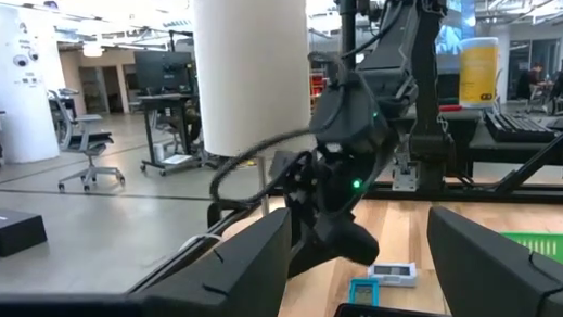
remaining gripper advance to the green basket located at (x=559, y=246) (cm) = 28.0
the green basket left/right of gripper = right
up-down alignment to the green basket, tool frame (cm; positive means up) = -20.0
